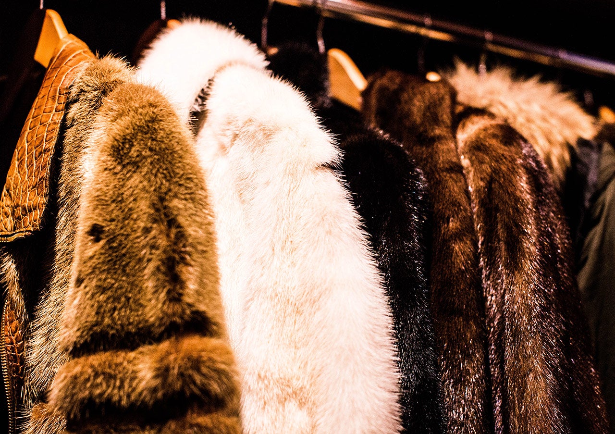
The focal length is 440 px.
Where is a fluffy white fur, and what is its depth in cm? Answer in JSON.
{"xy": [282, 245], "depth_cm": 66.2}
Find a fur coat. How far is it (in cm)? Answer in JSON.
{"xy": [451, 238], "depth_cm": 76.9}
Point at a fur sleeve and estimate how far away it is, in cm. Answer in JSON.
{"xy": [145, 282], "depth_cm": 56.9}
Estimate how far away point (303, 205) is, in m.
0.655
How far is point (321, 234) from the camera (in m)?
0.641
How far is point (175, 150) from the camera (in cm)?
62.1
